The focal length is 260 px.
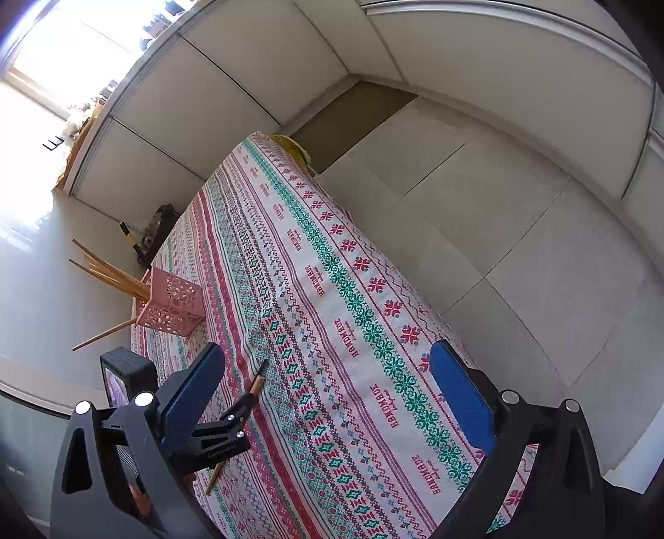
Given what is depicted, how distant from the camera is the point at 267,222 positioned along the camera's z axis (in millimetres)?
362

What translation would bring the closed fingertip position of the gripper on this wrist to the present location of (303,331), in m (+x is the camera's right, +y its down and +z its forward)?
(-0.026, 0.023, 0.129)

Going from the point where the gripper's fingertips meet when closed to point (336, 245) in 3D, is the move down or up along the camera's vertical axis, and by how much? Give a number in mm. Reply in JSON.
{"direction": "up", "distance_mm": 67}

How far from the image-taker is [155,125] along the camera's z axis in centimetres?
70.7

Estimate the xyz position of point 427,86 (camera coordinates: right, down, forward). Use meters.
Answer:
(0.316, -0.588, 0.595)

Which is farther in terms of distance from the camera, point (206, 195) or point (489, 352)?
point (206, 195)

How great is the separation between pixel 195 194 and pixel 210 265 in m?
0.802

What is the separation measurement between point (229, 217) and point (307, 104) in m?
0.840

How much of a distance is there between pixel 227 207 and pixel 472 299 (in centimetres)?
51.5

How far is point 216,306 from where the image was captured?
363 mm

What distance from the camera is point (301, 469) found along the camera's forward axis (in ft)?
0.645

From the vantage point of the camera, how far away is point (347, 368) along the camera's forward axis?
21.5 cm

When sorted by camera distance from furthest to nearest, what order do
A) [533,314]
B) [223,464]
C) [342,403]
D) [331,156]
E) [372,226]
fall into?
[331,156] → [372,226] → [533,314] → [223,464] → [342,403]

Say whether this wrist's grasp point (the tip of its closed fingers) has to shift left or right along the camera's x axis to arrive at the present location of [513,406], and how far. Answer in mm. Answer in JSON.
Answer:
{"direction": "right", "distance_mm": 58}

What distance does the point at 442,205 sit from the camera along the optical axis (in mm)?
560

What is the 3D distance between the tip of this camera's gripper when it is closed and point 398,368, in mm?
91

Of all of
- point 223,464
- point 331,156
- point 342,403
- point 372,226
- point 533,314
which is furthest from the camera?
point 331,156

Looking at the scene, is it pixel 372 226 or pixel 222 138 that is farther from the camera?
pixel 222 138

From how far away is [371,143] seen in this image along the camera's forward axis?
76.7 cm

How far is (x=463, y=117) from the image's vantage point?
0.600 meters

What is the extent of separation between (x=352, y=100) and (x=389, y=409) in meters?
1.151

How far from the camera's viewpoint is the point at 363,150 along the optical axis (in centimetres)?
77.1

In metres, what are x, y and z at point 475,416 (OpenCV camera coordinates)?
(0.050, 0.048, 0.066)

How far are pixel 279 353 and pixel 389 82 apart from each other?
1022mm

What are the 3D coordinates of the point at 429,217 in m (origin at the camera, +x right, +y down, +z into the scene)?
(0.246, -0.135, 0.569)

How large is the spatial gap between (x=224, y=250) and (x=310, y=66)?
938mm

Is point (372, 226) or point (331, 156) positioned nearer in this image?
point (372, 226)
